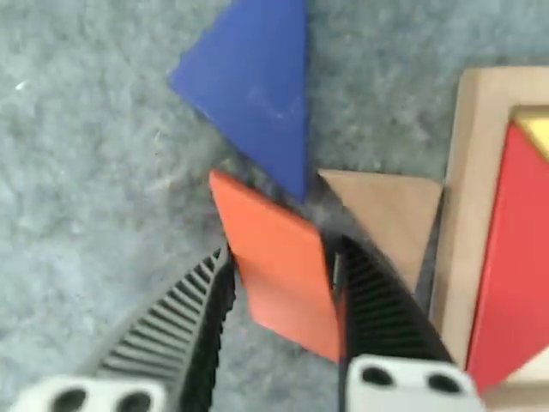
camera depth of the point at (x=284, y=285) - 0.108 m
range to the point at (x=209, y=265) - 0.109 m
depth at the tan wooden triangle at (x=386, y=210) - 0.112 m
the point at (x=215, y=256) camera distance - 0.112 m
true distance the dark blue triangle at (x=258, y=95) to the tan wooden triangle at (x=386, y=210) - 0.049 m
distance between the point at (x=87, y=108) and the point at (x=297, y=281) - 0.072 m
